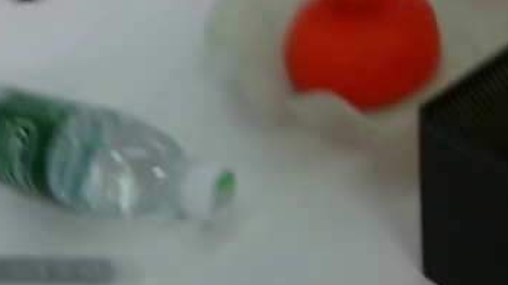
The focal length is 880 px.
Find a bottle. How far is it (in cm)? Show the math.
Pixel: (92, 160)
Edges: (83, 212), (109, 109)
Span in pixels = sqrt((109 - 83)^2 + (212 - 109)^2) = 106 px
Physical span: about 5.9 cm
Distance = focal length * physical span / span in pixels = 880 * 5.9 / 106 = 49.0 cm
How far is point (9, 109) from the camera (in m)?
0.506
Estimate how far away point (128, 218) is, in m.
0.503
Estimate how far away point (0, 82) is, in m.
0.634
